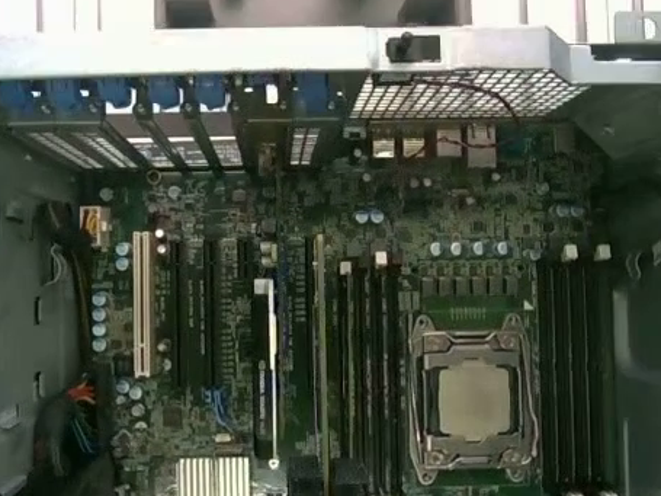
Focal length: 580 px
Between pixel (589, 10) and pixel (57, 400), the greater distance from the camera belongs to pixel (589, 10).
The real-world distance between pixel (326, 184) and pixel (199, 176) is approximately 7.8 centimetres.
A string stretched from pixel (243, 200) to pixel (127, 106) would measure 12.3 centimetres.
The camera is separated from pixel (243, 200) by 35.2 centimetres.
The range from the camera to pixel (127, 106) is 23.7 centimetres.
